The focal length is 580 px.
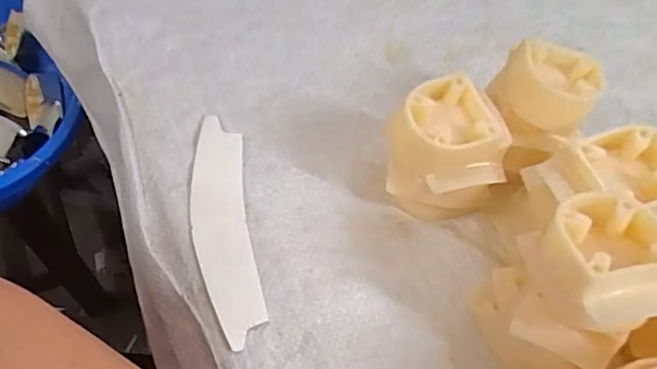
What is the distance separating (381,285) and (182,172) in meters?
0.143

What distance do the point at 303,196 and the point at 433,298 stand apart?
0.101 meters

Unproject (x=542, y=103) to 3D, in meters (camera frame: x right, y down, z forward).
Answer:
(0.116, -0.043, 0.357)

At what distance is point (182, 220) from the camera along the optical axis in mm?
351

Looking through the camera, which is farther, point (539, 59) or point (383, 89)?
point (383, 89)

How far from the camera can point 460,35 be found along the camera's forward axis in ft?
1.590

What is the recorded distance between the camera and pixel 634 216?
0.967ft

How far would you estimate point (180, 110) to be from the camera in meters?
0.390

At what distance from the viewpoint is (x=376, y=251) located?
0.367 meters

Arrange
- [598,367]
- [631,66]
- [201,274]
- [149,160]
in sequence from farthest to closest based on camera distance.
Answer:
[631,66], [149,160], [201,274], [598,367]

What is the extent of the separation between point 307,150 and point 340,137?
0.026m

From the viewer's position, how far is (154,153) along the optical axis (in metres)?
0.371

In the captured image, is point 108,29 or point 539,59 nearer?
point 539,59

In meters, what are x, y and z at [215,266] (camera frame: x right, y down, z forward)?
(-0.068, 0.049, 0.337)

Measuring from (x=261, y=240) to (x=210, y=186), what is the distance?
0.159 feet

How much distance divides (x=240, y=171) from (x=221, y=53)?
0.336 feet

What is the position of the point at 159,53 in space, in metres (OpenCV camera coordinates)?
(-0.123, -0.094, 0.413)

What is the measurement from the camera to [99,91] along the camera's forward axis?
1.350 feet

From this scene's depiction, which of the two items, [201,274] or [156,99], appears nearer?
[201,274]

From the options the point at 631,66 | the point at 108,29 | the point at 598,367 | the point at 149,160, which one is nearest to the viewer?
the point at 598,367

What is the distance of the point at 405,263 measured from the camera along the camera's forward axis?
14.49 inches

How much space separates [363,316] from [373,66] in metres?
0.196

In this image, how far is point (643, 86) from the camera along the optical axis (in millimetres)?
488
